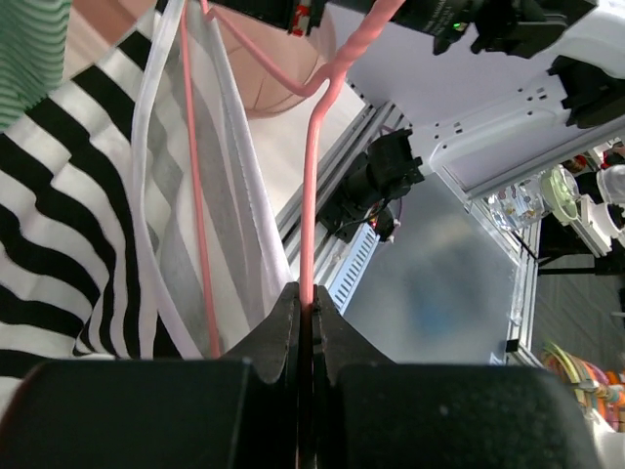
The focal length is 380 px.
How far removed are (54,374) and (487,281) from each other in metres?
0.899

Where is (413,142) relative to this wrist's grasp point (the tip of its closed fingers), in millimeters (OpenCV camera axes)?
(144, -156, 394)

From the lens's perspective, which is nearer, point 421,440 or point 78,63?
point 421,440

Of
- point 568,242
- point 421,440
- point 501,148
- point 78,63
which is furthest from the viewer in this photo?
point 568,242

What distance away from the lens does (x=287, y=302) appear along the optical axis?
113 millimetres

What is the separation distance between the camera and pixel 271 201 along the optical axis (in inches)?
22.12

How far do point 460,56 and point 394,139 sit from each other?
1.046ft

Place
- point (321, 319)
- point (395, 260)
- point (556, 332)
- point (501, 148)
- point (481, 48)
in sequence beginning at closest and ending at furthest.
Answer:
point (321, 319) < point (481, 48) < point (395, 260) < point (501, 148) < point (556, 332)

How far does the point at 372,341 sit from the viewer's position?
22.76 inches

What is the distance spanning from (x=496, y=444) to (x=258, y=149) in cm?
57.7

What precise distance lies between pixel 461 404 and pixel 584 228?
1492mm

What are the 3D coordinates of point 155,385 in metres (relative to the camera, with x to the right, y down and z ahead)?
(-0.014, 0.013, 0.032)

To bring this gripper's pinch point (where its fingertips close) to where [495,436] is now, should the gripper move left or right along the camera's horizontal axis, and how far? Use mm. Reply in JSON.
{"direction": "right", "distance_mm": 16}

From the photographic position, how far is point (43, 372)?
0.108 ft

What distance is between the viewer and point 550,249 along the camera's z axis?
148.4 cm

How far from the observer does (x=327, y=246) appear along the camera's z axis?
0.590 meters

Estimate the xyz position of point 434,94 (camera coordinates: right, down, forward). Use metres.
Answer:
(0.254, -0.304, 0.800)

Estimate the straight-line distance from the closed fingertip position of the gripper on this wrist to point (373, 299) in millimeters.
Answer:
478

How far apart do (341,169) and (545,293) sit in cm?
249.1

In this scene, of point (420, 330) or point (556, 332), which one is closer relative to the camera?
point (420, 330)

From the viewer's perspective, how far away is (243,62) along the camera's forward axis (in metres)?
0.612

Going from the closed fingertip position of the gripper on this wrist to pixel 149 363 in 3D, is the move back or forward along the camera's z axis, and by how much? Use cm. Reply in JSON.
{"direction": "back", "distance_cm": 11.6}

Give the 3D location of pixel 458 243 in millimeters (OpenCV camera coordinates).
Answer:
(310, 12, 815)

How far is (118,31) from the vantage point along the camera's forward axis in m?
0.456

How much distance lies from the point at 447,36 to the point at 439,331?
52.3 cm

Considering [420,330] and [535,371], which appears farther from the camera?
[420,330]

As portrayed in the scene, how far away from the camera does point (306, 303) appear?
11.4cm
